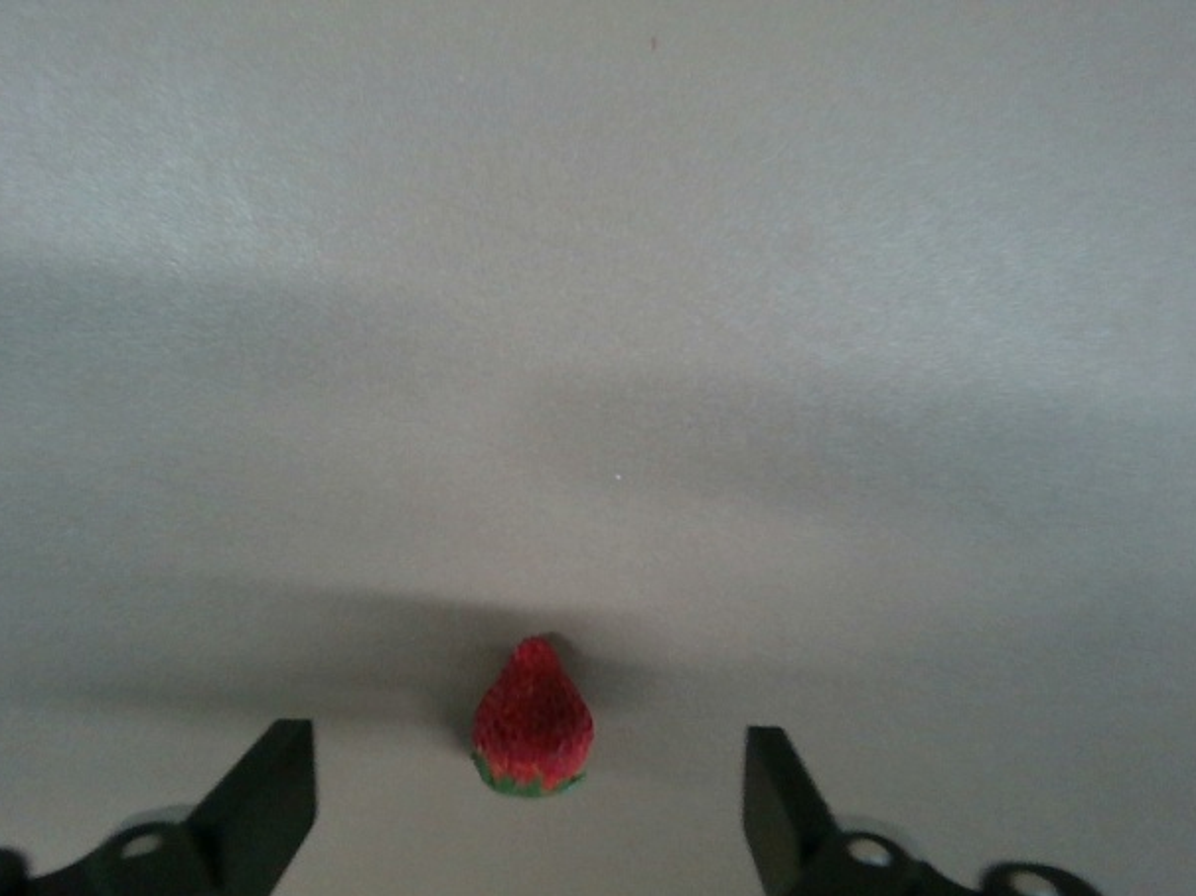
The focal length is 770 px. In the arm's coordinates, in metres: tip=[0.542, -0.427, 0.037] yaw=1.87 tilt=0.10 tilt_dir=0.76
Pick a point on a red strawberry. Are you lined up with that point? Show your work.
Red strawberry: pixel (535, 729)
Where the gripper would land: (532, 723)
Offset right in the picture ≈ 0.000 m
Offset up in the picture ≈ -0.002 m
Picture right, in the arm's axes = (cos(yaw), sin(yaw)) = (cos(1.87), sin(1.87)) = (-0.295, 0.956)
Picture up, in the arm's axes = (-sin(yaw), cos(yaw)) = (-0.956, -0.295)
Move = offset right × picture right + offset up × picture up = 0.000 × (-0.295, 0.956) + (-0.002) × (-0.956, -0.295) = (0.002, 0.001) m
Target = tip + move = (0.542, -0.427) + (0.002, 0.001) = (0.544, -0.426) m
Length of the move = √(0.002² + 0.001²) = 0.002 m
Lined up (within 0.02 m)? 0.002 < 0.02, so yes
